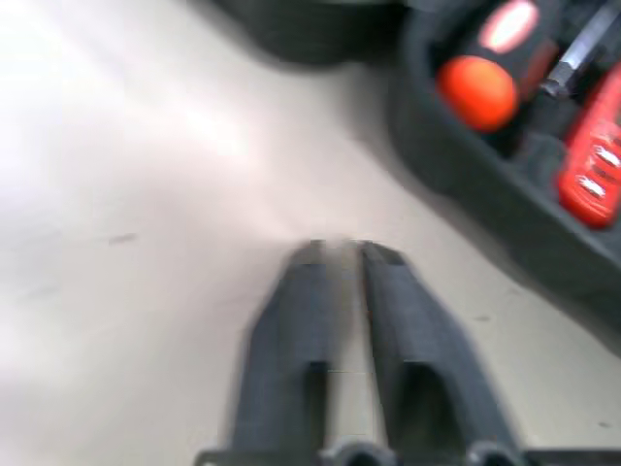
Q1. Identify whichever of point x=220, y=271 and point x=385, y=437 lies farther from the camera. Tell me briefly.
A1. Point x=220, y=271 is further.

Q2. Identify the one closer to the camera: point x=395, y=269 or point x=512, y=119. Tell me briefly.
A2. I'd say point x=395, y=269.

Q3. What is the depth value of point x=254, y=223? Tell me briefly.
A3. I'd estimate 0.101 meters.

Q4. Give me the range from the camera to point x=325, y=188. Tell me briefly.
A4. Looks like 0.110 meters.

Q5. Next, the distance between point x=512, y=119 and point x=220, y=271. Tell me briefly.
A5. Roughly 0.097 meters in a straight line.

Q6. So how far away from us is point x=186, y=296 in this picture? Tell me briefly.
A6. I'd estimate 0.091 meters.

